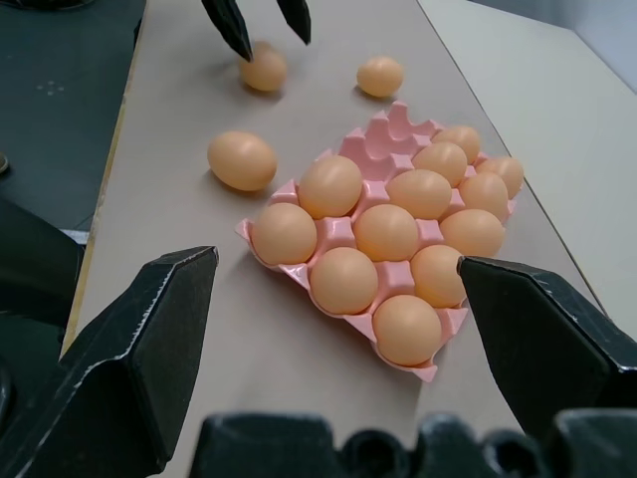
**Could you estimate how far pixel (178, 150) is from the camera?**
28.7 centimeters.

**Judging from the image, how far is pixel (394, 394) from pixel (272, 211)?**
12.5 centimeters.

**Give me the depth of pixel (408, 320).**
20.7 centimeters.

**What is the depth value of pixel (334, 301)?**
21.1 centimeters.

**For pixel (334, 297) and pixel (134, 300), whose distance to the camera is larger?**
Pixel (334, 297).

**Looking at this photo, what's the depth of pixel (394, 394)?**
22.1 centimeters.

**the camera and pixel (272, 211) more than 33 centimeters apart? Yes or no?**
No.

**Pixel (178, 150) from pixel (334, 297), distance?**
16.3 centimeters.

